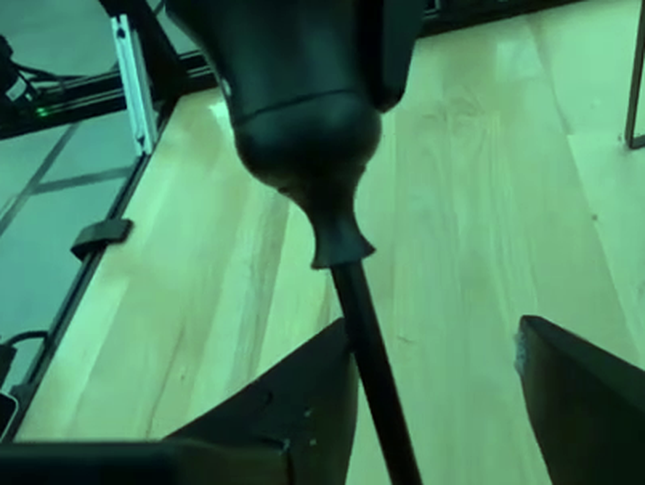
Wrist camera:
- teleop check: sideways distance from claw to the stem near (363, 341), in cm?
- 1.5cm to the left
